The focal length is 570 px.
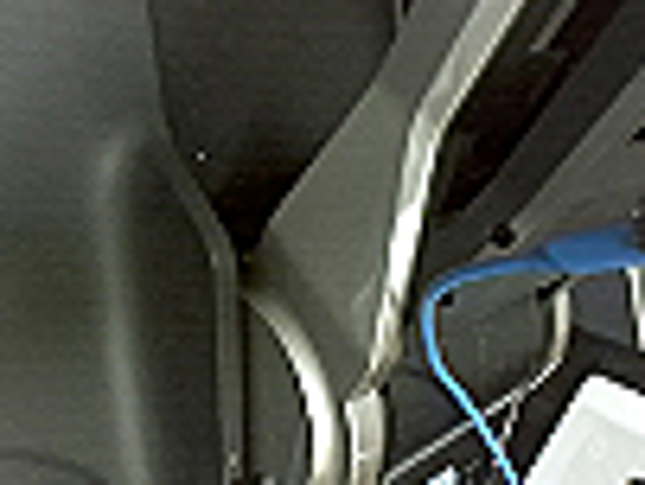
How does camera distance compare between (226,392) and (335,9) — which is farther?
(335,9)

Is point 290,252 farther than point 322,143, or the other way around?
point 322,143

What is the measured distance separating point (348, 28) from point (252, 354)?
0.205m

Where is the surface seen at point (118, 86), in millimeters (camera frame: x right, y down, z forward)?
(-81, -62, 233)

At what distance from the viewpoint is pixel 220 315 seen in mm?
230

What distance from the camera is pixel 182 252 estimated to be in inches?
9.08

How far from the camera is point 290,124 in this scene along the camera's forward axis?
1.062 ft

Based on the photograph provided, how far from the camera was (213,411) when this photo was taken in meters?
0.244

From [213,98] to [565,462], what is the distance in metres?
0.803

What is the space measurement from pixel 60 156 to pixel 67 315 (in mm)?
63

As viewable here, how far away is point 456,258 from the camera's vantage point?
19.1 cm

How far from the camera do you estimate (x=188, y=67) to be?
0.927 ft

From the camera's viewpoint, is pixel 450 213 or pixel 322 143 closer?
pixel 450 213

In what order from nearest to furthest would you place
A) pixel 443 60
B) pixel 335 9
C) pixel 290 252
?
pixel 443 60 → pixel 290 252 → pixel 335 9

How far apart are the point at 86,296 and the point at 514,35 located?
0.606ft

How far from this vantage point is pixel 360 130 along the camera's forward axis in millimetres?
202

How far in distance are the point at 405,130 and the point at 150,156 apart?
10.7 centimetres

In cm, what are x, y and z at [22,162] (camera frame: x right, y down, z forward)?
(-11.0, -2.9, 21.5)

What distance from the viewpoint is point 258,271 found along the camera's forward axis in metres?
0.238

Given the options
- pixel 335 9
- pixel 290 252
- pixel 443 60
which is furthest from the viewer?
pixel 335 9

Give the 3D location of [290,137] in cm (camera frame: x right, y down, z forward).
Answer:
(-1.8, -5.8, 32.4)

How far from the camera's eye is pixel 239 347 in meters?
0.242

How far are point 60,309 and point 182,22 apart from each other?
0.478 ft
